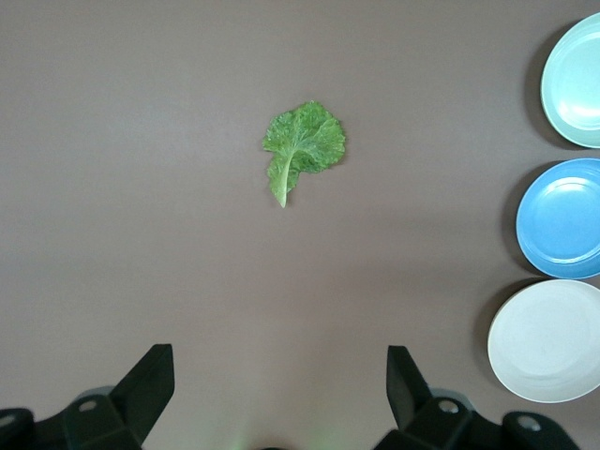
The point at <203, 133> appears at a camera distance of 60cm.
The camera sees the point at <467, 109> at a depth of 58cm.
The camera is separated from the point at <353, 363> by 66cm.
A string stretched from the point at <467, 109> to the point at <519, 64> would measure 10cm.
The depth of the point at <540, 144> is 59cm.
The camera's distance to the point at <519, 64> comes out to 57cm.
